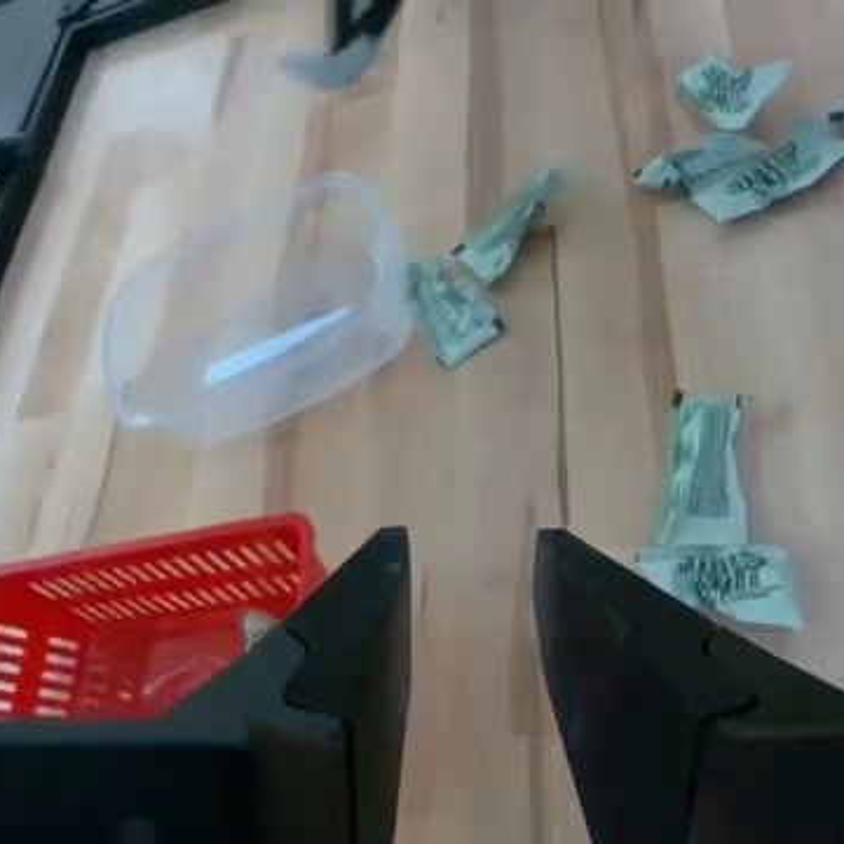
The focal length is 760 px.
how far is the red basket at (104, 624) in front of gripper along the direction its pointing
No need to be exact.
0.18 metres

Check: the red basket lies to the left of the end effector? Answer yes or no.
Yes

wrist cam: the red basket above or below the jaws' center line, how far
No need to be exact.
0.13 metres down

